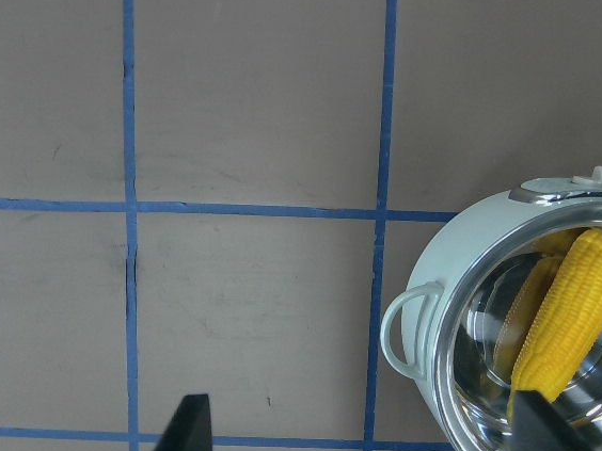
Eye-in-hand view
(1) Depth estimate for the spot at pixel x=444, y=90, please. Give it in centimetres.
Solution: 45.6 centimetres
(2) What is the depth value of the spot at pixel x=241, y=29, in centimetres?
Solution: 45.6 centimetres
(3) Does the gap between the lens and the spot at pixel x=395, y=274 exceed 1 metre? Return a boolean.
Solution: false
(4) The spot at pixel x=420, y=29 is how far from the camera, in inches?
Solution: 17.7 inches
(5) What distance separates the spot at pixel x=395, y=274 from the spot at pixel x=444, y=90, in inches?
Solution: 7.1 inches
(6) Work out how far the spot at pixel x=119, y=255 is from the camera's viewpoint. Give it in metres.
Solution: 0.488 metres
